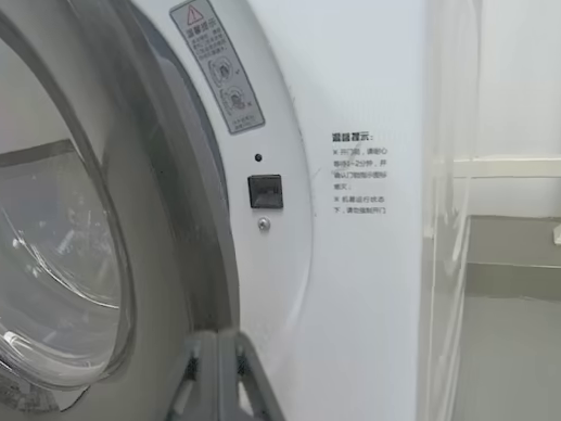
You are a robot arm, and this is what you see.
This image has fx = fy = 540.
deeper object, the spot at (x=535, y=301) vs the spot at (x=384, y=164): The spot at (x=535, y=301).
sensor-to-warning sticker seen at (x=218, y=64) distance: 309 millimetres.
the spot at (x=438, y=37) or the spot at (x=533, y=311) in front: The spot at (x=438, y=37).
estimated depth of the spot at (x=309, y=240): 327 millimetres.
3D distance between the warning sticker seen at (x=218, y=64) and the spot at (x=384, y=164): 109 millimetres.
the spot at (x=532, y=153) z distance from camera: 1090 millimetres.
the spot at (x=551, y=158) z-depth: 1026 millimetres.
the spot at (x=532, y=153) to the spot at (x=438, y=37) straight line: 897 millimetres.
